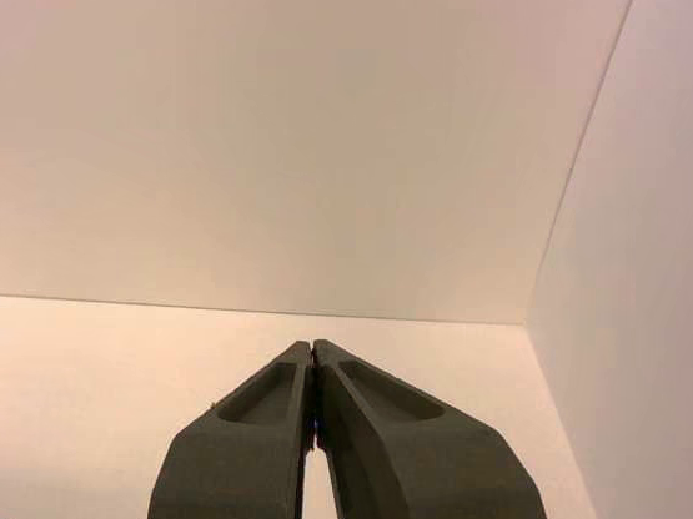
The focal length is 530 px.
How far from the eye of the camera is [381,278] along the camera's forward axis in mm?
681

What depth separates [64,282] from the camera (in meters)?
0.67

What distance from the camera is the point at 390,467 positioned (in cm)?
7.4

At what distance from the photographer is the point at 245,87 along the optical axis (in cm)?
54.5

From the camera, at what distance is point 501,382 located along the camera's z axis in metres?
0.64

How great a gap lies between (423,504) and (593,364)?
0.55m

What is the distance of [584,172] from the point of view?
592mm

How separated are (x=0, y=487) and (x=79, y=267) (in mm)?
282

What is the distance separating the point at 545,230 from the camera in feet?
2.13

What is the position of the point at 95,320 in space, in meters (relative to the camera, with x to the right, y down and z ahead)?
(-0.333, 0.081, 0.669)

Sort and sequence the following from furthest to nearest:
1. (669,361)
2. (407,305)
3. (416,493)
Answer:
(407,305), (669,361), (416,493)

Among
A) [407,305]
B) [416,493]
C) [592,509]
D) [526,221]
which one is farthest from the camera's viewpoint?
[407,305]

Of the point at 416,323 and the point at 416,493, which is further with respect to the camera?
the point at 416,323

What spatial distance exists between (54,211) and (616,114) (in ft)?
2.05

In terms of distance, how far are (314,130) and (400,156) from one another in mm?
99

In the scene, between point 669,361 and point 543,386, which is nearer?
point 669,361

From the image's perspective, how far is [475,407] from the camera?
0.61m

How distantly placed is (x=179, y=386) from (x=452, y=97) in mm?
435

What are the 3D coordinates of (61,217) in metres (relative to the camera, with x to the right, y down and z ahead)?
(-0.353, -0.052, 0.621)

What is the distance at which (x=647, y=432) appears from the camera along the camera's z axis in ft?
1.56

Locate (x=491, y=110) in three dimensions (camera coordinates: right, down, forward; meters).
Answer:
(0.147, -0.154, 0.570)

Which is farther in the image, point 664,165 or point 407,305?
point 407,305

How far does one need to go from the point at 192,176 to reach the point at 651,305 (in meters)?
0.47
